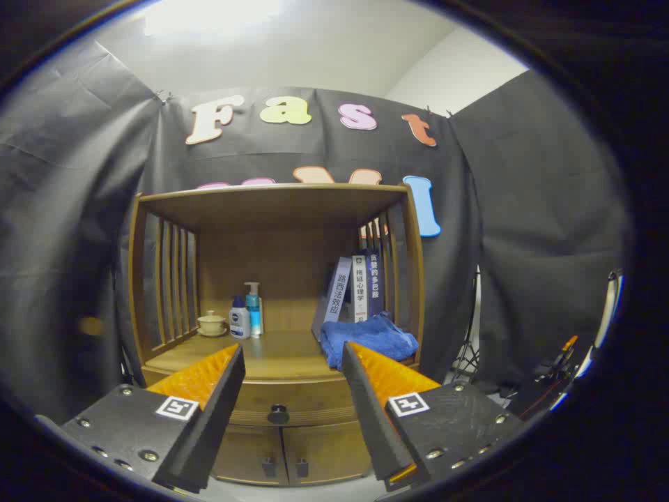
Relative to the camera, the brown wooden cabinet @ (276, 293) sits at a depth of 67 centimetres.
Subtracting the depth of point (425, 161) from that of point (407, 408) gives -98 centimetres.
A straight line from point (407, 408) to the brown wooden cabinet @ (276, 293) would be 65 centimetres long.
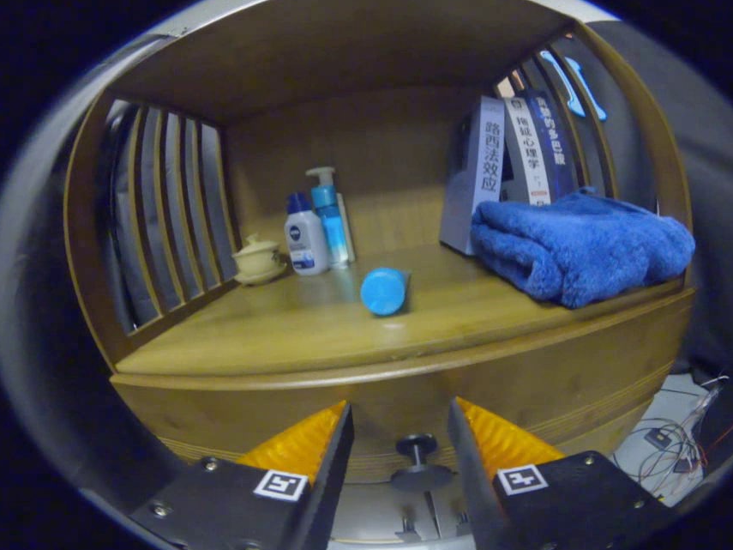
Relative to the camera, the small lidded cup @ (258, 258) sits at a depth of 40 centimetres.
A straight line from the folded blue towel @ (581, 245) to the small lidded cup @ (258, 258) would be 39 centimetres long.
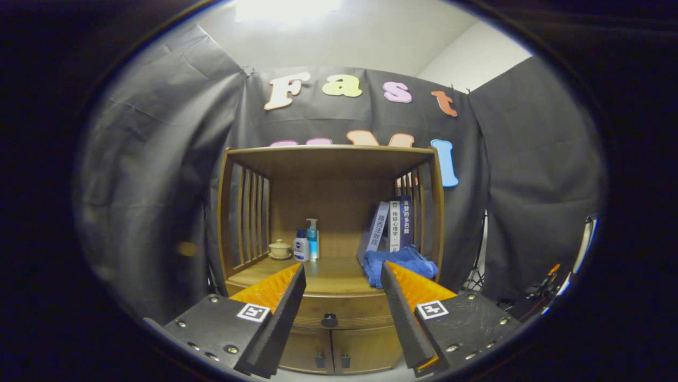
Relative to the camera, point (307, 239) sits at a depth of 62 centimetres.
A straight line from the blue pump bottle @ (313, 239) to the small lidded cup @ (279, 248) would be 13 centimetres long.
